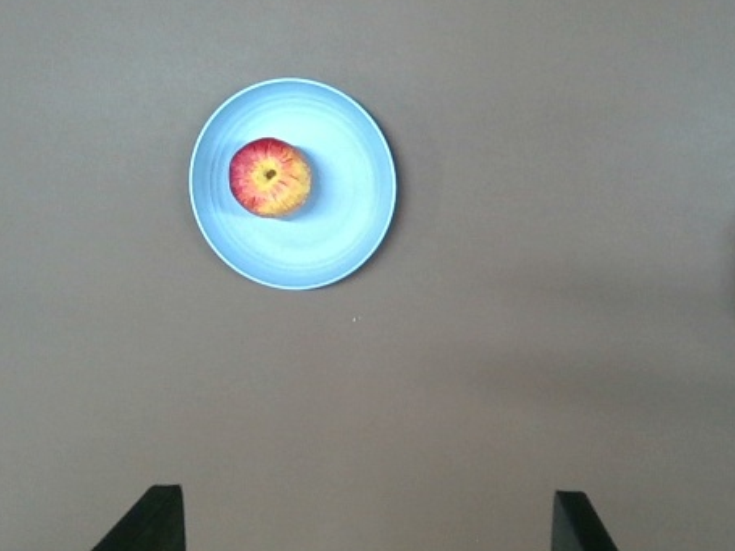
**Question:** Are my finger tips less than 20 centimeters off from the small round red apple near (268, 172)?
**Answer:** no

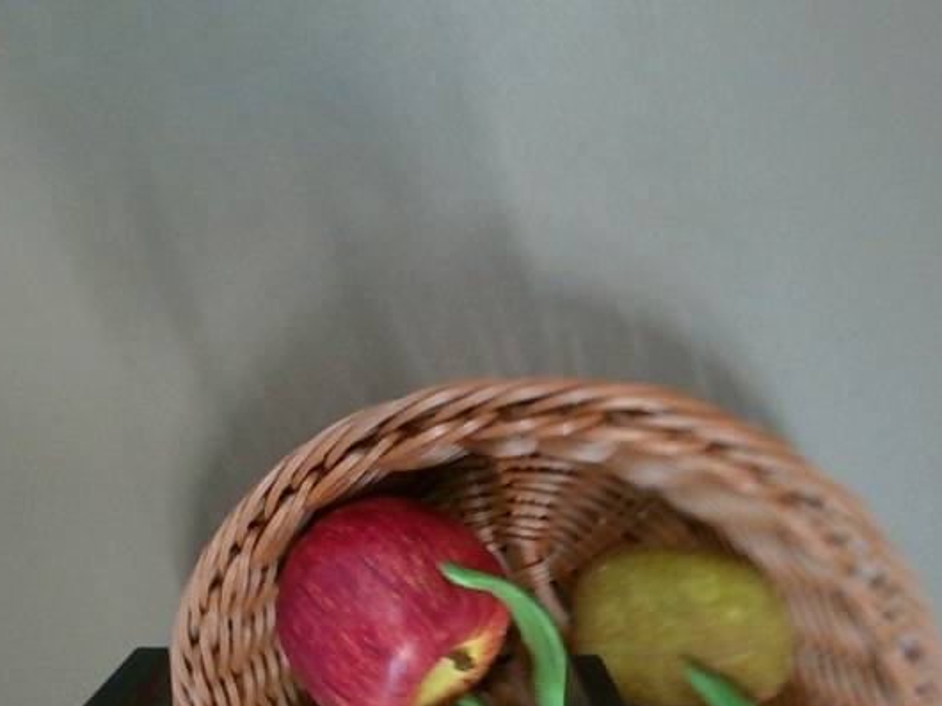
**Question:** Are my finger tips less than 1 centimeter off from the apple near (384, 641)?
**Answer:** no

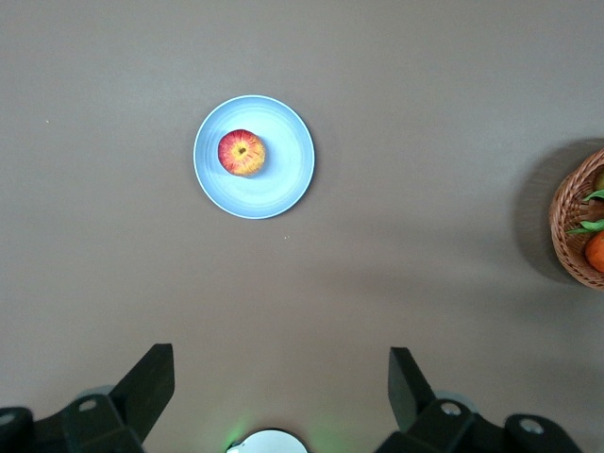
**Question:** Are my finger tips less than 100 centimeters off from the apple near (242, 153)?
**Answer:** yes

